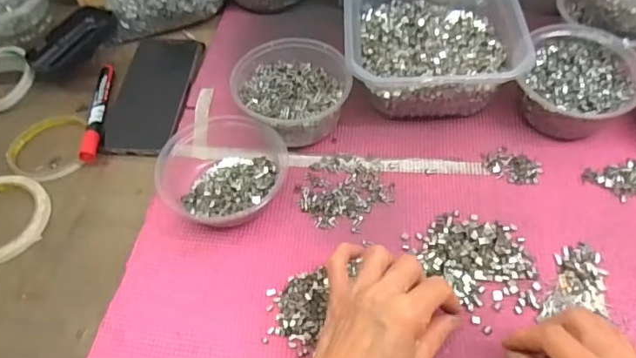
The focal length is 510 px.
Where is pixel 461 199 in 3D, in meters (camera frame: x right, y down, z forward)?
(0.132, 0.018, 0.461)

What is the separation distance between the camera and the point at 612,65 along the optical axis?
1.594ft

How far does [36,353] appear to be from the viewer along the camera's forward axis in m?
0.41

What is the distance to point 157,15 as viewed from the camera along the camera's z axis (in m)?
0.61

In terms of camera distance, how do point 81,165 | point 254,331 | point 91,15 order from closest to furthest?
point 254,331 < point 81,165 < point 91,15

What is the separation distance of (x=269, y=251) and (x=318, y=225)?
0.05 m

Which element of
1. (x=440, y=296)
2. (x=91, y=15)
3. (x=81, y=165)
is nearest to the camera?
(x=440, y=296)

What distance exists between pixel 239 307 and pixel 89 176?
222mm

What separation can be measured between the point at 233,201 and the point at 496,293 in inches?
9.20

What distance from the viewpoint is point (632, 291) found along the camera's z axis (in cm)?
39.8

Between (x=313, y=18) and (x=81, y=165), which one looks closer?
(x=81, y=165)

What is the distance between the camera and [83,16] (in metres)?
0.62

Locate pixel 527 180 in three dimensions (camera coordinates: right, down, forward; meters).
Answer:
(0.195, 0.002, 0.467)

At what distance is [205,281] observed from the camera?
0.43 m

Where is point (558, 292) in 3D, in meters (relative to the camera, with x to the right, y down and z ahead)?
(0.194, 0.091, 0.402)

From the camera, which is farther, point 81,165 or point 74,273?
point 81,165

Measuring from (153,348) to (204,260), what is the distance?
83 mm

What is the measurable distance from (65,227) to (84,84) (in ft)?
0.62

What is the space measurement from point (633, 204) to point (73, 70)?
1.965ft

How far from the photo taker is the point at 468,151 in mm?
495

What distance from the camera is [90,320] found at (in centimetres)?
42.6

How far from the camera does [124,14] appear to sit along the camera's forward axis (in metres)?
0.62

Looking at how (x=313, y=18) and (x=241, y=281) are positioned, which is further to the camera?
(x=313, y=18)
